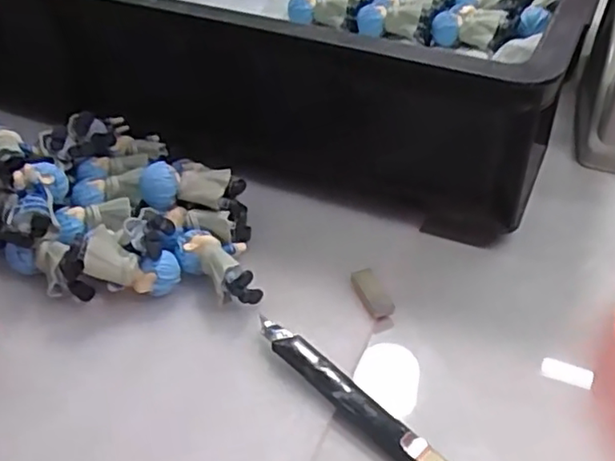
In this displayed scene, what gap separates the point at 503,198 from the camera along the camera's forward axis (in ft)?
1.305

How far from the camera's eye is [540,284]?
389 mm

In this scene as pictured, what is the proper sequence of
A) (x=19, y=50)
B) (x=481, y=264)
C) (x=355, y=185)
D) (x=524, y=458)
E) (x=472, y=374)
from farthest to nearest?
(x=19, y=50) → (x=355, y=185) → (x=481, y=264) → (x=472, y=374) → (x=524, y=458)

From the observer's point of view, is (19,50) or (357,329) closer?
(357,329)

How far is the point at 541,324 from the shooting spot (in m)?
0.368

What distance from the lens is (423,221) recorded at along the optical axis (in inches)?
16.99

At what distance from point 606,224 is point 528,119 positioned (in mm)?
136

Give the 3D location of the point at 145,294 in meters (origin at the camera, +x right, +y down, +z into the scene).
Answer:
(-0.096, 0.039, 0.392)

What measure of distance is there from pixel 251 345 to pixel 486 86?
197 mm

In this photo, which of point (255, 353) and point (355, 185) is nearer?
point (255, 353)

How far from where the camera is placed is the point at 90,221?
0.422 metres

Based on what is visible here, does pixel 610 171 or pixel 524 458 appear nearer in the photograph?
pixel 524 458

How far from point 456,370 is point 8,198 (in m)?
0.306

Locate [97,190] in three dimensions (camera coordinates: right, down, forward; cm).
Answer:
(-14.1, -2.7, 44.3)

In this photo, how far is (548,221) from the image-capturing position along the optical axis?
0.428 m

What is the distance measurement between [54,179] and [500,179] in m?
0.280

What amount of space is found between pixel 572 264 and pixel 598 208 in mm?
72

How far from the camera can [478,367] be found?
13.67 inches

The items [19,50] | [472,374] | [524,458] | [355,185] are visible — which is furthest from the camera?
[19,50]

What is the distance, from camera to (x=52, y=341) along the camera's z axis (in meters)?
0.376

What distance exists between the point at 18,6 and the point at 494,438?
1.482 ft

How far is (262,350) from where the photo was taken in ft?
1.164

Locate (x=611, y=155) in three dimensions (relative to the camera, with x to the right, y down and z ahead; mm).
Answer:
(233, -57, 469)
